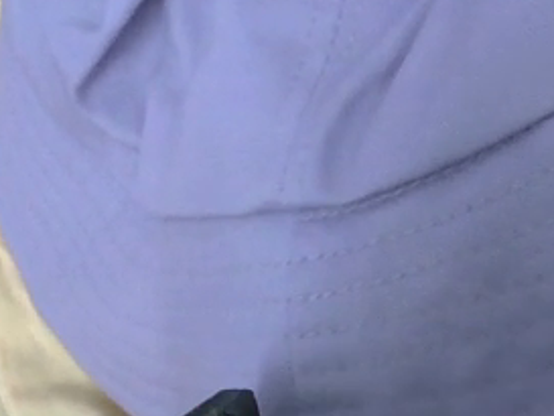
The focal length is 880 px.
**Judging from the image, how far is the spot at pixel [321, 65] from the spot at pixel [224, 250]?
A: 2.0 cm
B: 7.2 cm
C: 3.8 cm**
C

**Find the distance between the spot at pixel [496, 143] and the camera.
A: 12.6 cm
B: 76.7 cm
C: 23.0 cm
D: 42.0 cm**
A

**The spot at pixel [512, 350] — depth?
A: 5.9 cm
B: 12.3 cm**
B

**what is distance between the spot at pixel [277, 368] and the spot at pixel [358, 366]
Answer in cm.**
1.7 cm.

**Could you work out the distance between the spot at pixel [496, 143] and the spot at pixel [124, 384]?
A: 7.4 cm
B: 2.6 cm
C: 12.4 cm
D: 4.4 cm**
C

**camera to the spot at pixel [321, 65] distance pls
A: 3.4 cm
B: 15.9 cm
C: 7.4 cm**
B

**Of the spot at pixel [124, 384] and the spot at pixel [224, 250], which one is farther from the camera?
A: the spot at pixel [224, 250]
B: the spot at pixel [124, 384]**
B

**In this picture, how far from the camera is the spot at pixel [277, 368]?
A: 24.9 cm
B: 15.2 cm
C: 40.9 cm**
B

